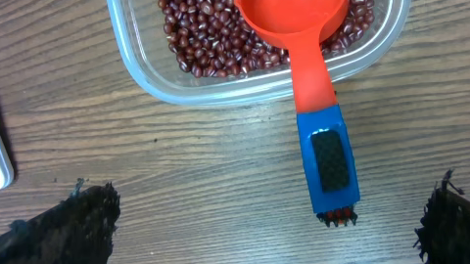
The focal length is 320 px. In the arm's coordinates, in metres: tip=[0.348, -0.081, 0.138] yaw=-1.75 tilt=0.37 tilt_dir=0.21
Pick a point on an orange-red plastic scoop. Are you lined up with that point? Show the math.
Orange-red plastic scoop: pixel (291, 1)
Spot straight below the gripper: (292, 151)
Offset right in the image: about -0.007 m
Offset up in the image: about 0.080 m
Image right, in the arm's axes = (cos(yaw), sin(yaw)) = (cos(-1.75), sin(-1.75)) = (-0.178, -0.984)
Image up, in the arm's axes = (-sin(yaw), cos(yaw)) = (0.984, -0.178)
Move = offset right * image right + offset up * image up = -0.007 * (-0.178, -0.984) + 0.080 * (0.984, -0.178) = (0.080, -0.007) m
New position = tip + move = (0.348, -0.081) + (0.080, -0.007) = (0.428, -0.088) m
Length of the move = sqrt(0.080^2 + (-0.007)^2) = 0.080 m
Lined up (within 0.02 m)? 0.080 >= 0.02, so no
